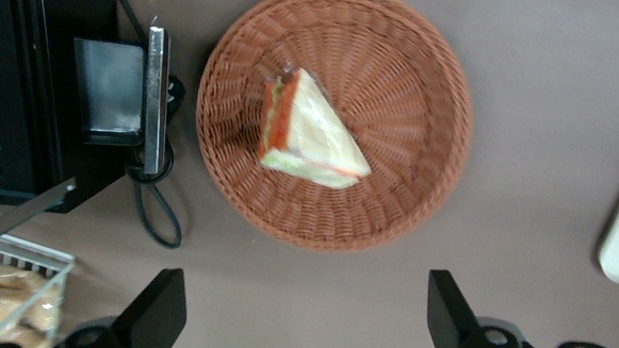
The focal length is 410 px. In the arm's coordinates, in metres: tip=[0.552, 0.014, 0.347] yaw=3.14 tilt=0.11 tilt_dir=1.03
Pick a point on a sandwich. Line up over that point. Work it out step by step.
Sandwich: pixel (311, 136)
Going straight down, the gripper lands at: (344, 115)
Error right in the image: about -0.028 m
Error up in the image: about -0.006 m
Image right, in the arm's axes = (cos(yaw), sin(yaw)) = (cos(3.14), sin(3.14)) = (-1.000, 0.002)
Image up, in the arm's axes = (-sin(yaw), cos(yaw)) = (-0.002, -1.000)
Move = error right * image right + error up * image up = -0.028 * (-1.000, 0.002) + (-0.006) * (-0.002, -1.000) = (0.028, 0.006) m
Target = tip + move = (0.552, 0.014) + (0.028, 0.006) = (0.580, 0.020) m
Distance to move = sqrt(0.028^2 + 0.006^2) = 0.029 m
Already lined up (within 0.02 m)? 0.029 >= 0.02, so no
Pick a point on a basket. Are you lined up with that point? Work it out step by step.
Basket: pixel (412, 95)
Going straight down, the gripper lands at: (344, 115)
Error right in the image: about 0.077 m
Error up in the image: about 0.022 m
Image right, in the arm's axes = (cos(yaw), sin(yaw)) = (cos(3.14), sin(3.14)) = (-1.000, 0.002)
Image up, in the arm's axes = (-sin(yaw), cos(yaw)) = (-0.002, -1.000)
Move = error right * image right + error up * image up = 0.077 * (-1.000, 0.002) + 0.022 * (-0.002, -1.000) = (-0.077, -0.022) m
Target = tip + move = (0.552, 0.014) + (-0.077, -0.022) = (0.475, -0.008) m
Distance to move = sqrt((-0.077)^2 + (-0.022)^2) = 0.080 m
Lined up (within 0.02 m)? 0.080 >= 0.02, so no
